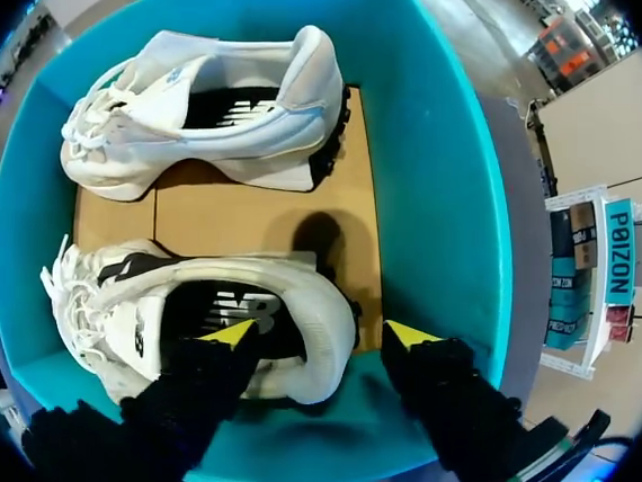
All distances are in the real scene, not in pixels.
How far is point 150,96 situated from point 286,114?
0.318ft

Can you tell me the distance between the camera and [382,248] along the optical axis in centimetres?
20.0

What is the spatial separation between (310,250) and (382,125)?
0.122m

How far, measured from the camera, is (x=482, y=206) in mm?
82

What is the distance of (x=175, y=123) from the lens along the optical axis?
0.099 meters

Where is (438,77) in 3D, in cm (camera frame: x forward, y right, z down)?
(9.0, 6.1, -8.5)

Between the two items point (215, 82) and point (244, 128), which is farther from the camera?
point (215, 82)

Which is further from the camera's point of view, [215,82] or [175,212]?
[175,212]

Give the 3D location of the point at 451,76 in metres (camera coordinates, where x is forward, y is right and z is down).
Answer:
(0.081, 0.063, -0.079)

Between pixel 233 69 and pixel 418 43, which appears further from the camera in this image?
pixel 233 69

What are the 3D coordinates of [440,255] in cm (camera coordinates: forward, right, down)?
(11.6, 6.5, 0.8)

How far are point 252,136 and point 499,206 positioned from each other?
0.121m

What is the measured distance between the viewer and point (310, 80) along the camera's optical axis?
93 mm

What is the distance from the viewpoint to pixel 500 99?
0.834 ft

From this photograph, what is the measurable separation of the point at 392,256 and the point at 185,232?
18.0 cm

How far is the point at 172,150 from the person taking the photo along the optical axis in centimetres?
10.9

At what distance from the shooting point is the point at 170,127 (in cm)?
9.8

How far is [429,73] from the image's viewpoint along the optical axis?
3.80 inches

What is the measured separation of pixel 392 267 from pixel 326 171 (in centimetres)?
9.7

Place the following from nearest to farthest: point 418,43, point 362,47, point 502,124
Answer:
point 418,43
point 362,47
point 502,124

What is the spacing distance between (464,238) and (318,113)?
9.8 centimetres

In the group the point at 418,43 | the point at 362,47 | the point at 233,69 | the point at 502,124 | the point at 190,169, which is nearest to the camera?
the point at 418,43

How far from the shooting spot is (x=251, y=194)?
19.7cm
